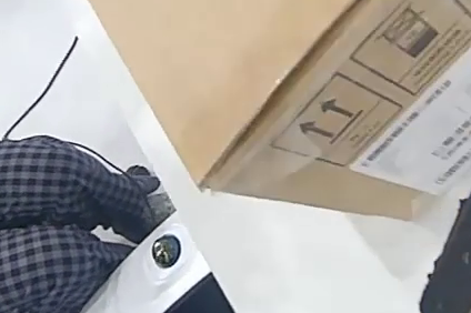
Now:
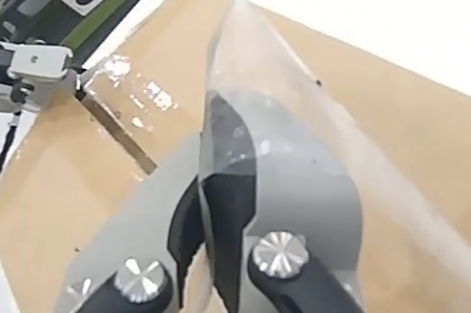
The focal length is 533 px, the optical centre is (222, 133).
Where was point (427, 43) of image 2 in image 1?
out of view
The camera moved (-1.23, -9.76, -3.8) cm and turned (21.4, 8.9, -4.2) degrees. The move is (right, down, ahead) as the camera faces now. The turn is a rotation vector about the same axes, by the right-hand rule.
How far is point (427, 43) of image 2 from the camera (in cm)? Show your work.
Match in image 1: out of view, so can't triangulate
Depth by eye ≈ 45.0 cm
